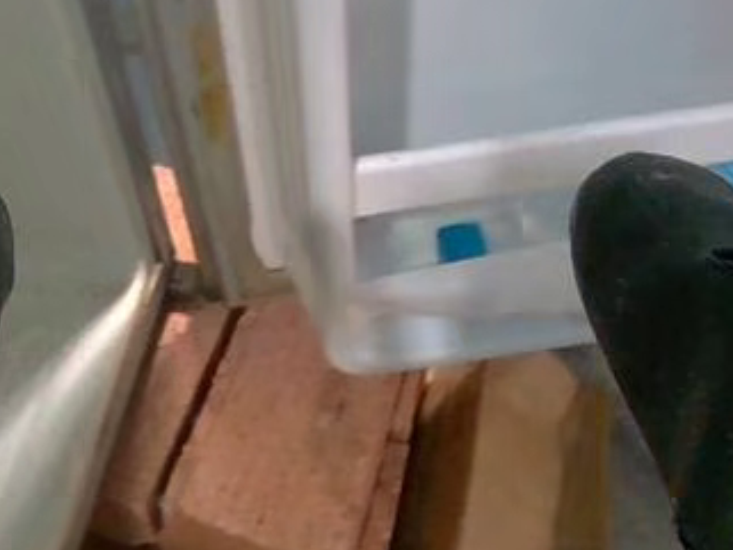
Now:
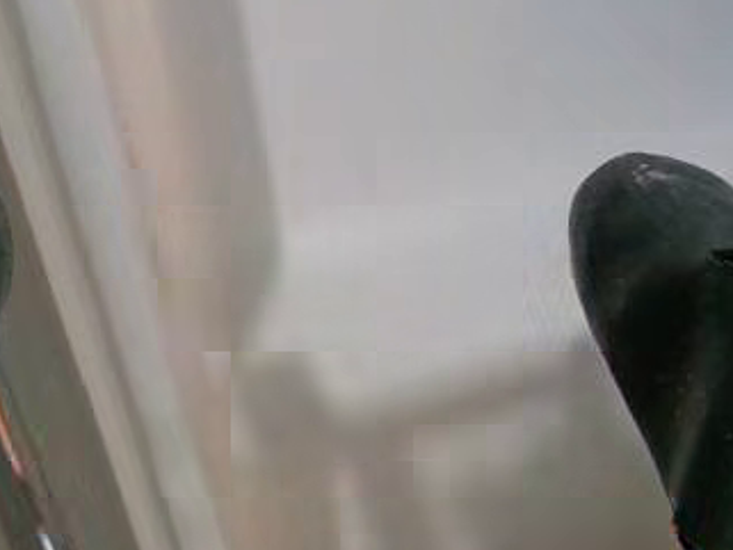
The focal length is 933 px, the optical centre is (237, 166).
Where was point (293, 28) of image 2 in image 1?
out of view
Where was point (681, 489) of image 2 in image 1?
on the gripper
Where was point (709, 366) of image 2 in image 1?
on the gripper
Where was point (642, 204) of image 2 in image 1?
on the gripper
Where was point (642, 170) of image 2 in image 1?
on the gripper
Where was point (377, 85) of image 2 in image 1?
out of view
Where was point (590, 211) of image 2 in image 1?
on the gripper
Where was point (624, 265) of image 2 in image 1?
on the gripper
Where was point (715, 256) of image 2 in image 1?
on the gripper
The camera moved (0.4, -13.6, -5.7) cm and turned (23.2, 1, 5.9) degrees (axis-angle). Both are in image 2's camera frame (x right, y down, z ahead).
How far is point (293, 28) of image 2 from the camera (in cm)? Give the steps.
In image 1: out of view, so can't triangulate
Depth ≈ 27.0 cm
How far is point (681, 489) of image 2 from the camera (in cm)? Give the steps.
In image 1: it moves with the camera, so can't triangulate
Depth ≈ 8.1 cm
